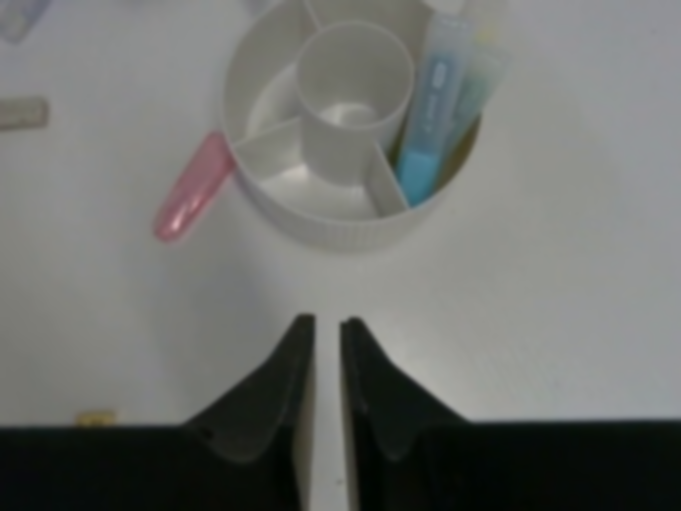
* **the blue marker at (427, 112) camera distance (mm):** 297
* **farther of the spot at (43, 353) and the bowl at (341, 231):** spot at (43, 353)
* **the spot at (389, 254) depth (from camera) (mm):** 391
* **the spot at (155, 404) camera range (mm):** 369
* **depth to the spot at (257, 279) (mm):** 386
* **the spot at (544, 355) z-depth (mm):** 377
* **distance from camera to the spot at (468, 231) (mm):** 394
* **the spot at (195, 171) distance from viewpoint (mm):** 392
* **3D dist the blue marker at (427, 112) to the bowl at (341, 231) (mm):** 79
